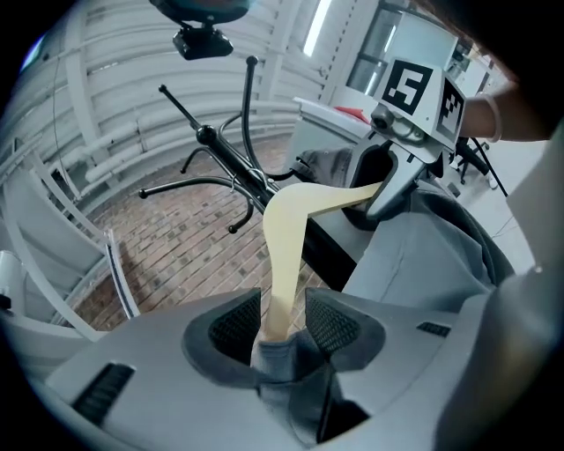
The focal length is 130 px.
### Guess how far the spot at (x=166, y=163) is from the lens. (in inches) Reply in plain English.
About 34.7 inches.

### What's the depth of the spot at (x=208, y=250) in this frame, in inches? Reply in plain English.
Somewhere near 23.8 inches.

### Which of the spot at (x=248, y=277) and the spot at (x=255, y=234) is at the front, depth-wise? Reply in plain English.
The spot at (x=248, y=277) is closer to the camera.

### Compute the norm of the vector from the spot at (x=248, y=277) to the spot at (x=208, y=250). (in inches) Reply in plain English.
approx 9.4 inches

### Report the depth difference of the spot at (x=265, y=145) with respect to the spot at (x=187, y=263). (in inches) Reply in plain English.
Just about 35.7 inches.

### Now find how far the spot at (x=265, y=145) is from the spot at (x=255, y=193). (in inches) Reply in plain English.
roughly 60.0 inches

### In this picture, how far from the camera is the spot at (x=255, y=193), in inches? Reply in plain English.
Approximately 8.4 inches.

